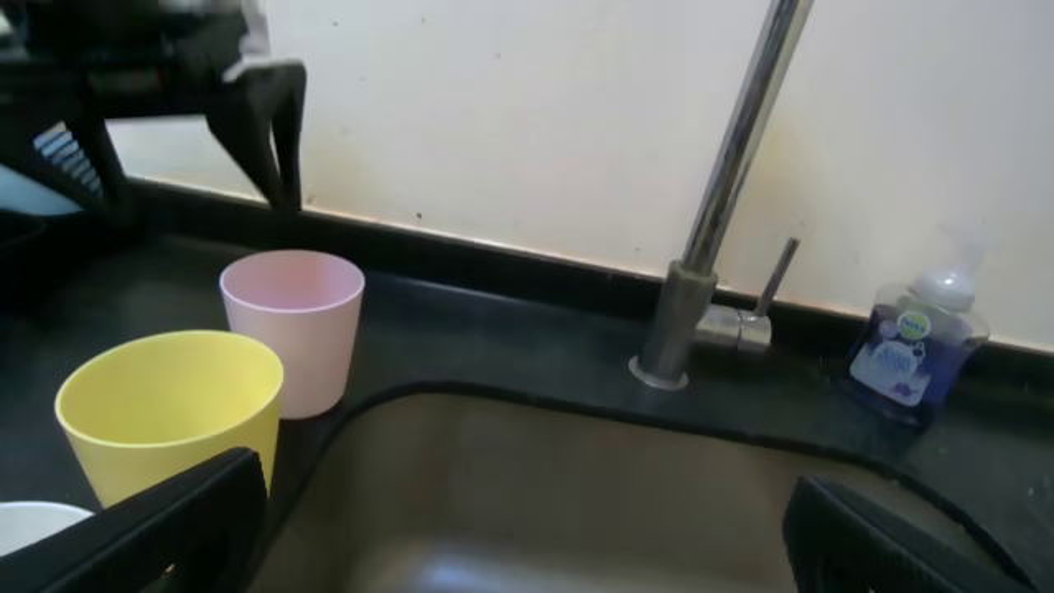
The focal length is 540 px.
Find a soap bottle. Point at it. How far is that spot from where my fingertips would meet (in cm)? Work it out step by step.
Where the fingertips would meet: pixel (526, 467), depth ≈ 9.9 cm
Soap bottle: pixel (924, 335), depth ≈ 43.4 cm
Forward = object depth - fingertip depth = 43.4 - 9.9 = 33.5 cm
Right of the fingertips ≈ 32.4 cm
Down from the fingertips ≈ -0.3 cm
Distance = √(forward² + right² + down²) = √(33.5² + 32.4² + (-0.3)²) = 46.6 cm
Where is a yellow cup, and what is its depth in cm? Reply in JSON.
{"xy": [170, 401], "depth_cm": 25.3}
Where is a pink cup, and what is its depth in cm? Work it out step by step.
Position in the image: (290, 289)
Edge pixels: (291, 251), (291, 417)
Span in pixels = 417 - 251 = 166 px
Actual span ≈ 10.0 cm
Depth = focal length × actual span / span in pixels = 540 × 10.0 / 166 = 32.5 cm
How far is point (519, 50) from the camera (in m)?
0.44
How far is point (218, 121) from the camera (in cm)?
23.1
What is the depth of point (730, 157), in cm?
35.8
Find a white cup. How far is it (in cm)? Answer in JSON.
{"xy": [30, 519], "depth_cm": 23.5}
